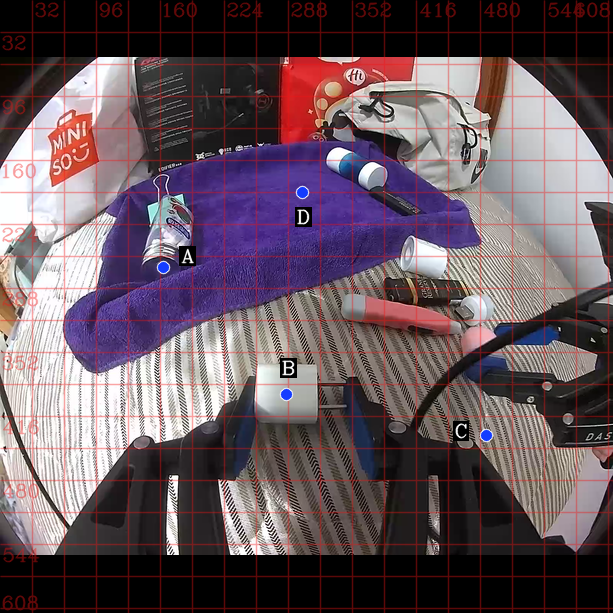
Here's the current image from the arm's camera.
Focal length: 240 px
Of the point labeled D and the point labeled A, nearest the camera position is the point labeled A.
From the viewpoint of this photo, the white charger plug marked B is ten centimetres away.
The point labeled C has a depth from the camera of eleven centimetres.
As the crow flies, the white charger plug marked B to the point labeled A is twelve centimetres.
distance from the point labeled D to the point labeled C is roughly twenty-seven centimetres
